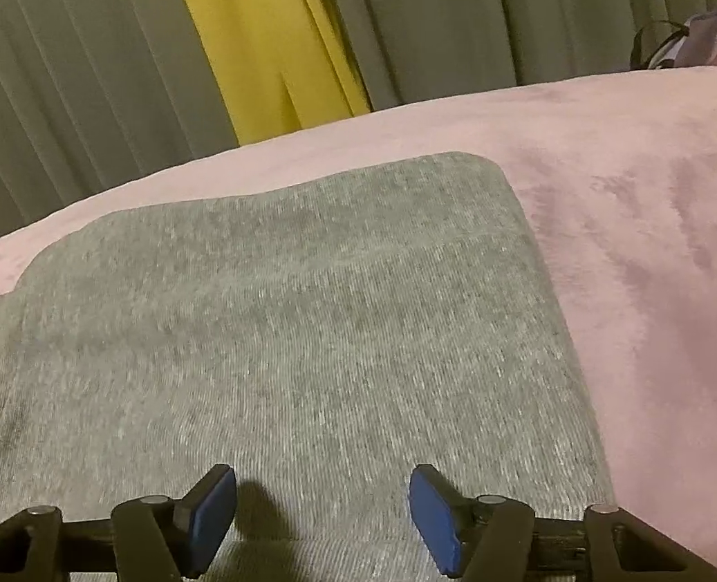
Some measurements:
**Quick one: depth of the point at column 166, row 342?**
6.8 in

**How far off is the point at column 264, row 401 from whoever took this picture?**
6.0 in

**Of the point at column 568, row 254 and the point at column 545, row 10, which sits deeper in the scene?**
The point at column 545, row 10

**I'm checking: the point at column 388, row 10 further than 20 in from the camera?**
Yes

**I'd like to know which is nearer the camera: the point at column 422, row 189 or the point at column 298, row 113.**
The point at column 422, row 189

